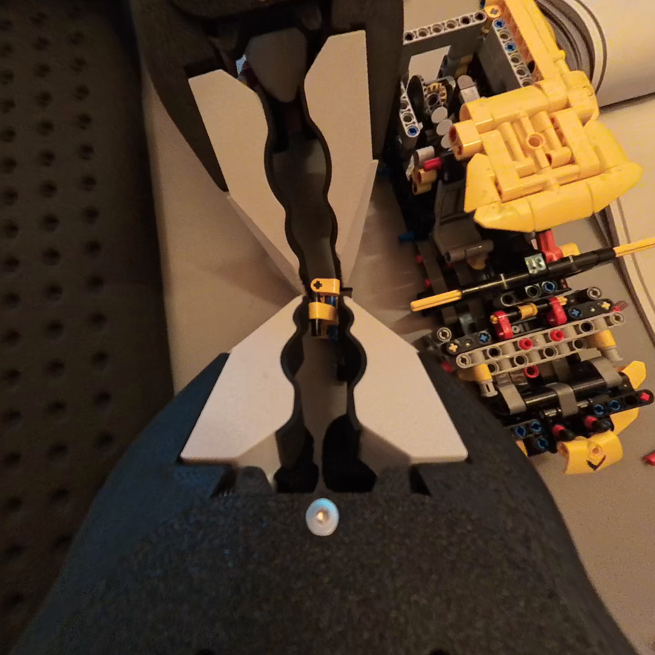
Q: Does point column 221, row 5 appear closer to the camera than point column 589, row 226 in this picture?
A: yes
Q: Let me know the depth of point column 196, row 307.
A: about 173 millimetres
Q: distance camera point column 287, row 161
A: about 188 millimetres
